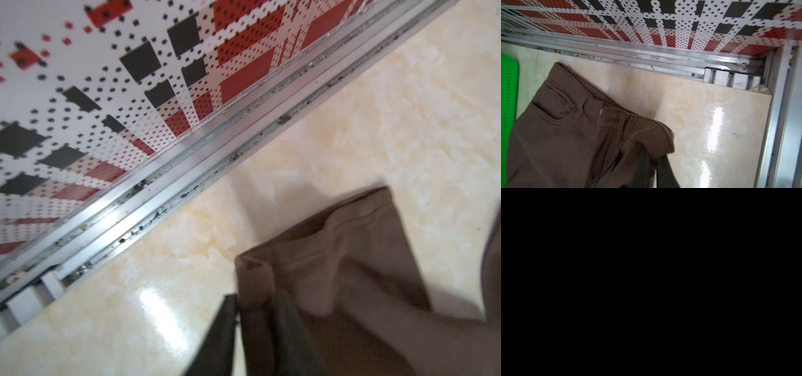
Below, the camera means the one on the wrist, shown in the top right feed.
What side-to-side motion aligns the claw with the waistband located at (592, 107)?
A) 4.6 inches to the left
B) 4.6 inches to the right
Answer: A
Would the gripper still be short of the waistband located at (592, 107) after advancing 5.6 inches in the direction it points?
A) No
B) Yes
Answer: A
